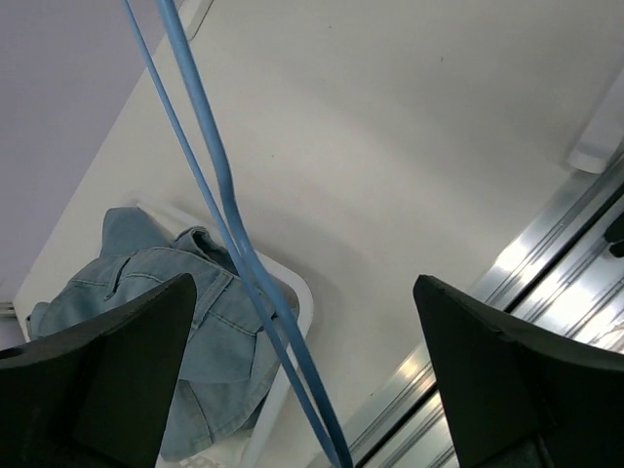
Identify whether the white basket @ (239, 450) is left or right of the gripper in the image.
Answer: Left.
